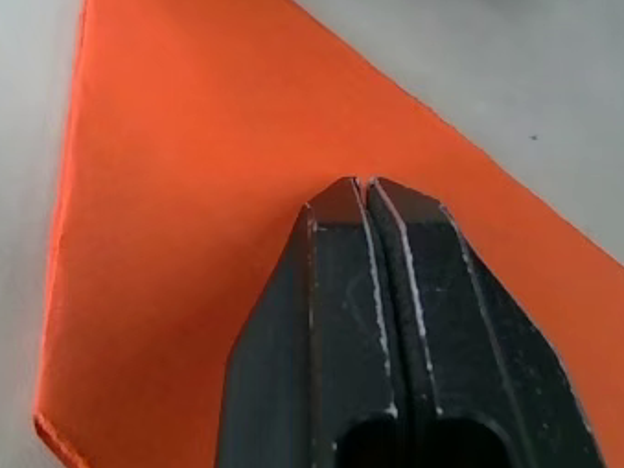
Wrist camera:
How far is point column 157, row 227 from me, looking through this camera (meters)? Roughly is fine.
~0.09 meters.

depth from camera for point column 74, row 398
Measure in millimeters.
~82 millimeters.

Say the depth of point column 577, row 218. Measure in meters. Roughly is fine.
~0.12 meters.

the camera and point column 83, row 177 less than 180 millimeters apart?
Yes.

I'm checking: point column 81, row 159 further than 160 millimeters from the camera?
No.

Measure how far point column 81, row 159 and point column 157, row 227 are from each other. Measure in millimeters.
~14 millimeters.

